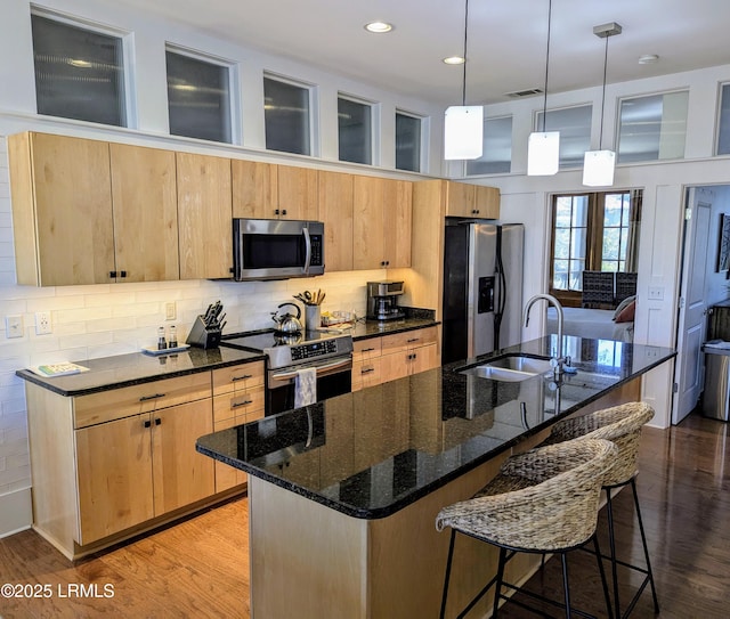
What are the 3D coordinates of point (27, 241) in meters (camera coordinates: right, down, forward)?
(-1.74, -0.35, 2.92)

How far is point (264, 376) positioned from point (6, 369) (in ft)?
4.60

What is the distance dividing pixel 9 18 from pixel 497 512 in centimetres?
332

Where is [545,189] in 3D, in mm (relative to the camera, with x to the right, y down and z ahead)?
(1736, -1150, 5441)

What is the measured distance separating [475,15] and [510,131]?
96.7 inches

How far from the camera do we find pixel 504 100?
18.4 feet

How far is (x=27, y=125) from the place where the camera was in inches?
120

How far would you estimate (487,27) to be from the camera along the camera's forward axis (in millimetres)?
3604

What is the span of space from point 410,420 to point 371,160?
3.45 metres

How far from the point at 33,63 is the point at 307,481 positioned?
283 cm

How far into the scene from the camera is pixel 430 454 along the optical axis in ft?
6.01

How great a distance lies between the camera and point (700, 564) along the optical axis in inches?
113

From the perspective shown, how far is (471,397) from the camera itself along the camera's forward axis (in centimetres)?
250

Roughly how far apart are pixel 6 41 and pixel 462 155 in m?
2.44

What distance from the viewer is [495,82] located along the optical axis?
4898mm

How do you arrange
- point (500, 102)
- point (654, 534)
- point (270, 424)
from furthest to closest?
1. point (500, 102)
2. point (654, 534)
3. point (270, 424)

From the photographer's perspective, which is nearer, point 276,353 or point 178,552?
point 178,552

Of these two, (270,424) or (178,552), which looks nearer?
(270,424)

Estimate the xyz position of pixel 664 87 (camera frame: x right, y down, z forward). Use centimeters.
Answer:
(251, -186, 475)

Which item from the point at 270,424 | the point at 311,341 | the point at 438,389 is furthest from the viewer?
the point at 311,341

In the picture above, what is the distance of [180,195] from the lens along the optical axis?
3.41 metres

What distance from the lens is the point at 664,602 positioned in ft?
8.37

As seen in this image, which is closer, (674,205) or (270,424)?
(270,424)
